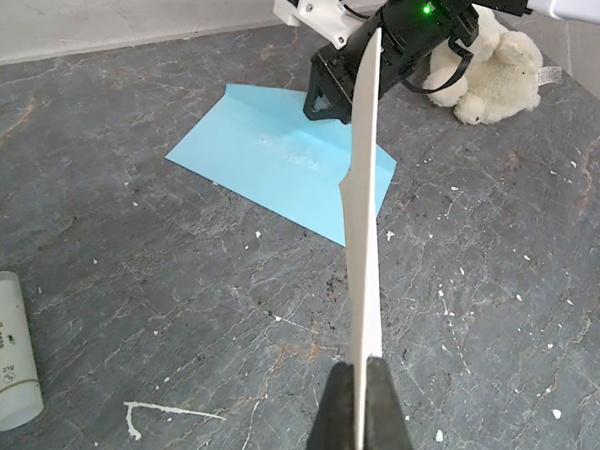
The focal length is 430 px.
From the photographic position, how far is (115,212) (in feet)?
1.37

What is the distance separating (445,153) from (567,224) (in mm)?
167

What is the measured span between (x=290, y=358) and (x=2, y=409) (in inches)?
7.17

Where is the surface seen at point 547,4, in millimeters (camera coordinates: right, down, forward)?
(165, -136, 246)

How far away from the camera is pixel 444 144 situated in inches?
20.80

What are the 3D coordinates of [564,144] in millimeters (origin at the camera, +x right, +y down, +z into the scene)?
(384, -107, 564)

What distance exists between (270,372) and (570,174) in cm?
45.3

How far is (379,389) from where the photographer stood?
0.09 m

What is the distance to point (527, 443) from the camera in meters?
0.36

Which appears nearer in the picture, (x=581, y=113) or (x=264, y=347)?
(x=264, y=347)

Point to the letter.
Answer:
(365,213)

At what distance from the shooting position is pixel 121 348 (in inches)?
14.21

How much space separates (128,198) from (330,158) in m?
0.21

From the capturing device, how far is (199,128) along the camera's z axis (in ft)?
1.57

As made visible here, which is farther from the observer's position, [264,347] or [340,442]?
[264,347]

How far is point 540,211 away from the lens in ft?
1.61

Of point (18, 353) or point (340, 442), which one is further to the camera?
point (18, 353)

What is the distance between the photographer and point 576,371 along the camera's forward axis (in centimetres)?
39.4
